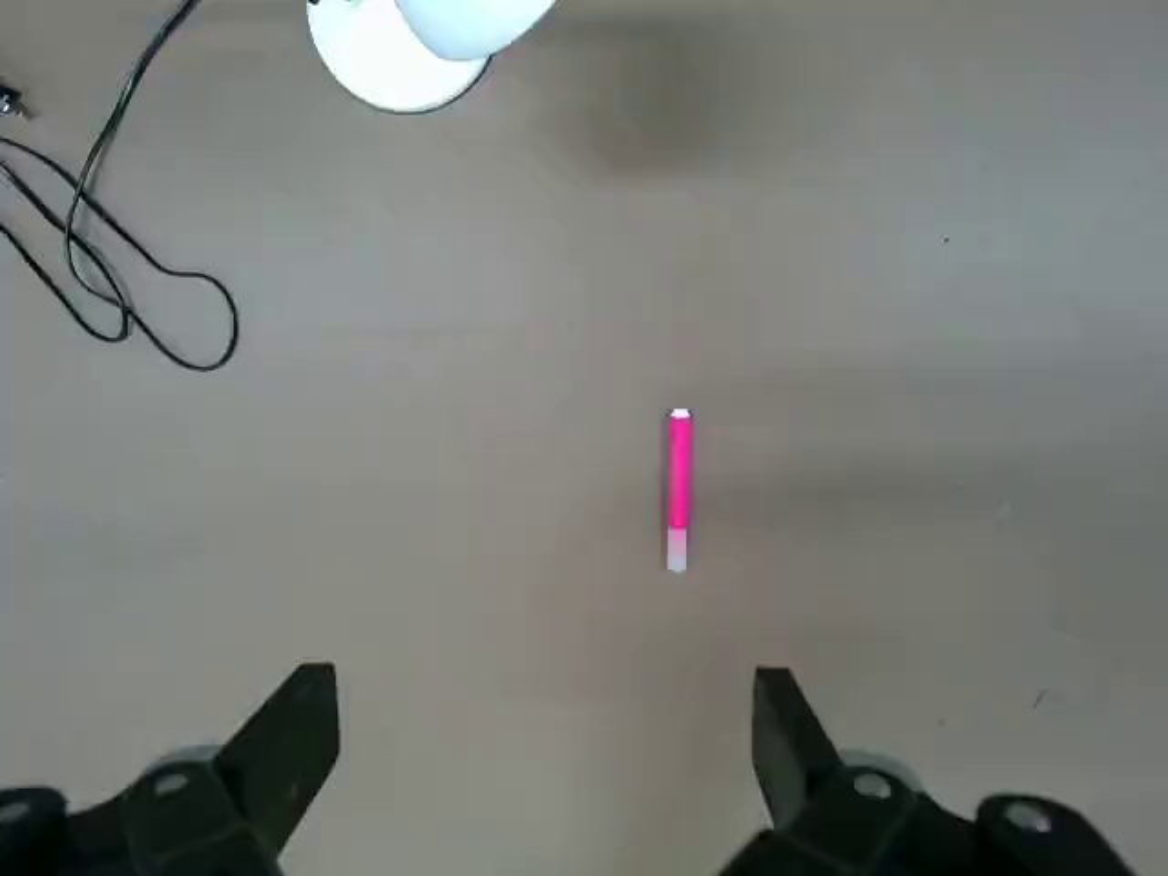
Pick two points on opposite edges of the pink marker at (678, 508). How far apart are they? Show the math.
Real size ≈ 13.4 cm
Edge pixels: (677, 572), (681, 409)
Size in the image = √((681 - 677)² + (572 - 409)²) = 163 px
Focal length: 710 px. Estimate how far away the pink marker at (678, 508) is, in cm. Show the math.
Distance = focal length × real size / size in the image = 710 × 13.4 / 163 = 58.4 cm
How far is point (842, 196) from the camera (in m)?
0.539
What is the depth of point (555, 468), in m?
0.576
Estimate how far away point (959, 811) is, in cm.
62.1
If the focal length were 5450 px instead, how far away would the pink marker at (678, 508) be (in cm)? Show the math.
Distance = focal length × real size / size in the image = 5450 × 13.4 / 163 = 448.0 cm
